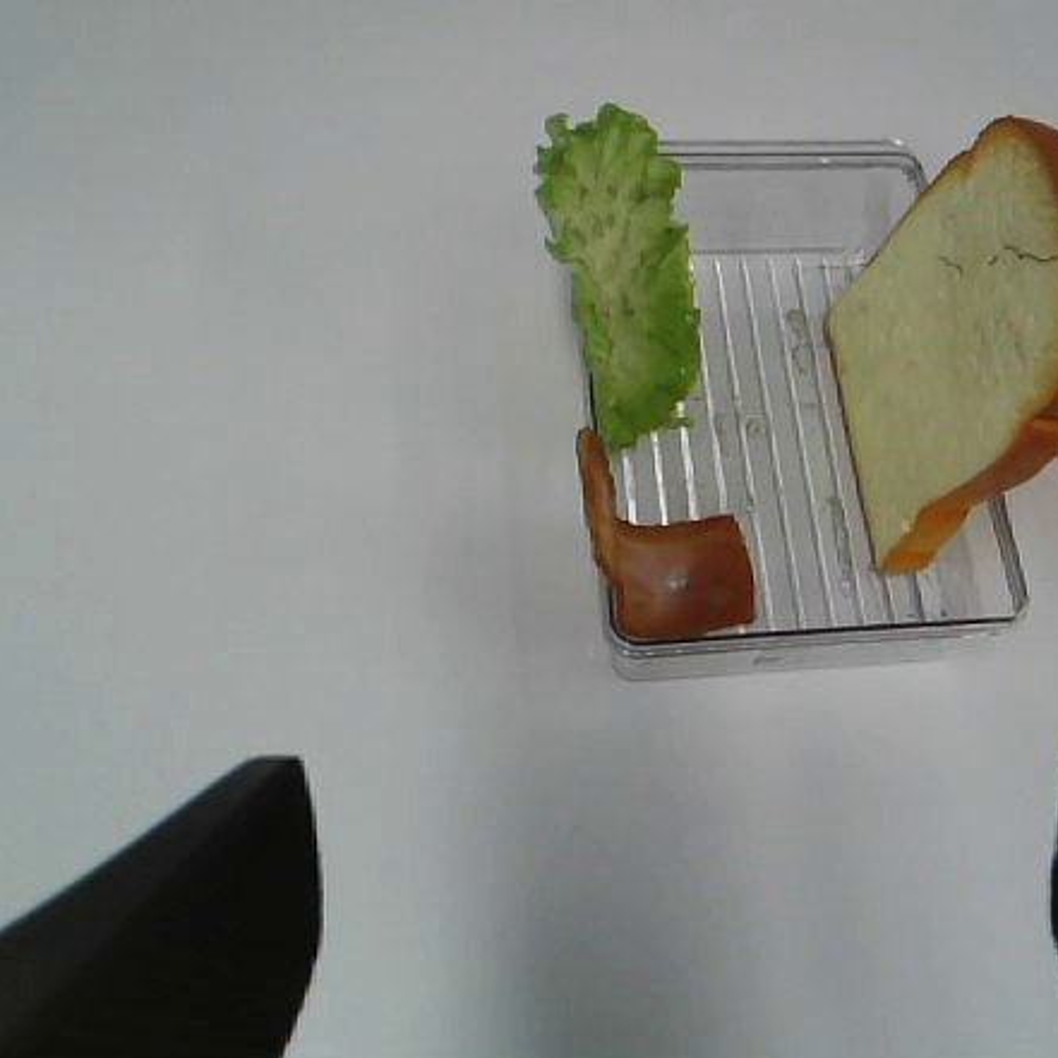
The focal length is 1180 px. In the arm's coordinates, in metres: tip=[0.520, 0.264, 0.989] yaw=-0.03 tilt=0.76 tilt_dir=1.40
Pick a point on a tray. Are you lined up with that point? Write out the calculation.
Tray: pixel (788, 217)
Spot straight below the gripper: (549, 947)
Gap right in the image ≈ 0.079 m
Gap up in the image ≈ 0.267 m
Image right, in the arm's axes = (cos(yaw), sin(yaw)) = (cos(-0.03), sin(-0.03)) = (1.000, -0.030)
Image up, in the arm's axes = (-sin(yaw), cos(yaw)) = (0.030, 1.000)
Move = gap right × image right + gap up × image up = 0.079 × (1.000, -0.030) + 0.267 × (0.030, 1.000) = (0.087, 0.265) m
Target = tip + move = (0.520, 0.264) + (0.087, 0.265) = (0.607, 0.529) m
Distance to move = √(0.087² + 0.265²) = 0.279 m
Lined up (within 0.02 m)? 0.279 ≥ 0.02, so no
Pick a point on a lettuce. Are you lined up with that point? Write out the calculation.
Lettuce: pixel (605, 178)
Spot straight below the gripper: (549, 947)
Gap right in the image ≈ 0.005 m
Gap up in the image ≈ 0.241 m
Image right, in the arm's axes = (cos(yaw), sin(yaw)) = (cos(-0.03), sin(-0.03)) = (1.000, -0.030)
Image up, in the arm's axes = (-sin(yaw), cos(yaw)) = (0.030, 1.000)
Move = gap right × image right + gap up × image up = 0.005 × (1.000, -0.030) + 0.241 × (0.030, 1.000) = (0.012, 0.241) m
Target = tip + move = (0.520, 0.264) + (0.012, 0.241) = (0.532, 0.505) m
Distance to move = √(0.012² + 0.241²) = 0.241 m
Lined up (within 0.02 m)? 0.241 ≥ 0.02, so no
